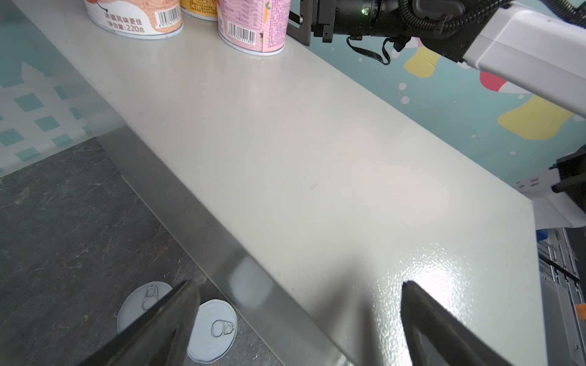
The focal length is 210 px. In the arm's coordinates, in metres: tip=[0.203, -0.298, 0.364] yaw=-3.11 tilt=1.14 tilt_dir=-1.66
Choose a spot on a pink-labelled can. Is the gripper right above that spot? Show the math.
Pink-labelled can: pixel (253, 22)
Going straight down, the gripper lands at: (292, 297)
Gap right in the picture ≈ -0.045 m
Gap up in the picture ≈ 0.211 m
Picture right, in the arm's axes = (cos(yaw), sin(yaw)) = (cos(-3.11), sin(-3.11)) = (-1.000, -0.032)
Picture up, in the arm's axes = (-sin(yaw), cos(yaw)) = (0.032, -1.000)
Move = gap right × picture right + gap up × picture up = -0.045 × (-1.000, -0.032) + 0.211 × (0.032, -1.000) = (0.052, -0.210) m
Goal = tip + move = (0.203, -0.298) + (0.052, -0.210) = (0.255, -0.508) m
Length of the move = √(0.052² + (-0.210)²) = 0.216 m
Lined up (within 0.02 m)? 0.216 ≥ 0.02, so no
